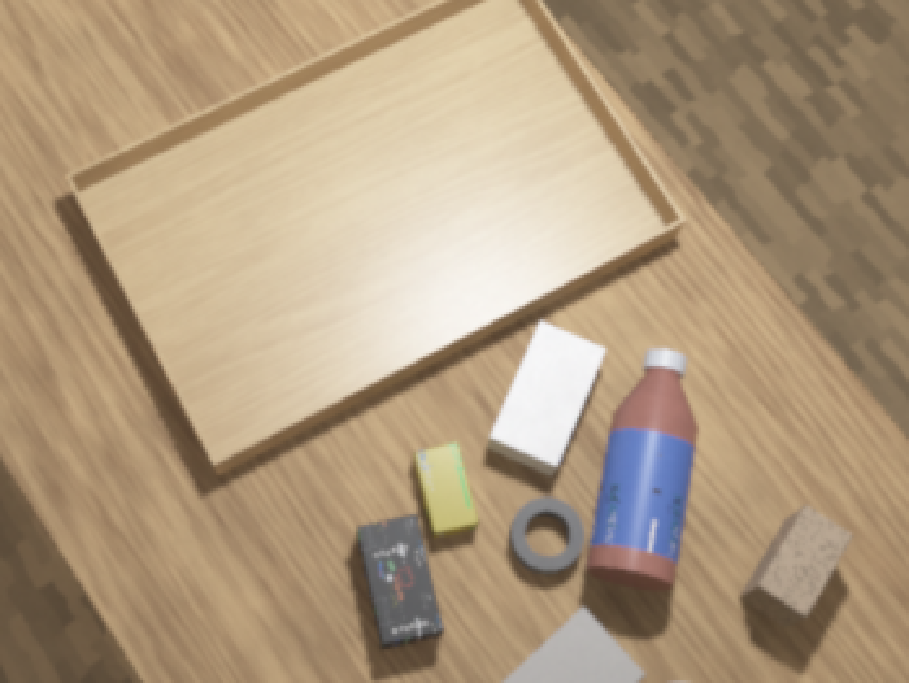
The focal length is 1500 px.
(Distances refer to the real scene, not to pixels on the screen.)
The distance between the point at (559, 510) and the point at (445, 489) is 3.2 in.
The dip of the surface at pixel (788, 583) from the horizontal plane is 1 deg.
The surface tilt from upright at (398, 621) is 90 deg.
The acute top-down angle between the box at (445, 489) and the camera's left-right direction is 75 deg.
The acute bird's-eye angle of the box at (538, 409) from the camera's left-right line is 67 deg.
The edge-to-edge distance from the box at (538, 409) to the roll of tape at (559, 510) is 0.8 in.
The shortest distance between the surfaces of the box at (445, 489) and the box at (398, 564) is 0.4 in.
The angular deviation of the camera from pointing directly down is 18 deg.
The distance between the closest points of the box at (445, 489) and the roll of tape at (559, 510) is 0.9 in.
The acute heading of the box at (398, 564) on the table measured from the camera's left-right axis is 76 deg.
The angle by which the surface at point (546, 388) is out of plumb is 90 deg.
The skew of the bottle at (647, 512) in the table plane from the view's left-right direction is 78 deg.
